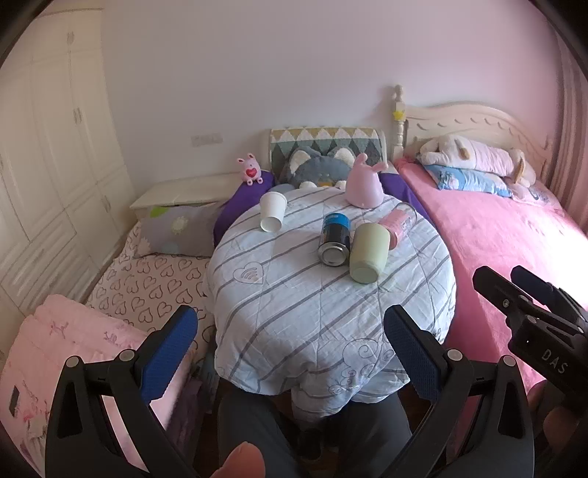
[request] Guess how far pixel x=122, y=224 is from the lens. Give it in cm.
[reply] about 167.1 cm
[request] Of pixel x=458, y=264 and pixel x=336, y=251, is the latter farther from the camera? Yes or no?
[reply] no
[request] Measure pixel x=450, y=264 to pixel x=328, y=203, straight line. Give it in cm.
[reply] about 38.0 cm
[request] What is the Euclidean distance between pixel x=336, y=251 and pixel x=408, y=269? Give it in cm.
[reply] about 15.9 cm
